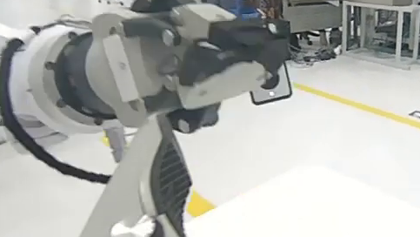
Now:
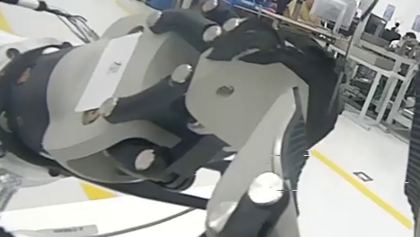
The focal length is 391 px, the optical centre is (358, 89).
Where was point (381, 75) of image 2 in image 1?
[403, 12]
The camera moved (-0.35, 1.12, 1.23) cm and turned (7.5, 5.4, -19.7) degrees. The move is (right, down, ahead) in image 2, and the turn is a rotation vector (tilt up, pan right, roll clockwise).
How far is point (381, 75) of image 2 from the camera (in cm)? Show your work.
Same point in image 1: (403, 12)
Lens distortion: small
With the camera's turn undone = (403, 12) rotated by (-7.5, -5.4, 19.7) degrees = (380, 77)
Parallax in y = 77 - 75 = 2 px, too small to triangulate
Depth ≈ 419.1 cm
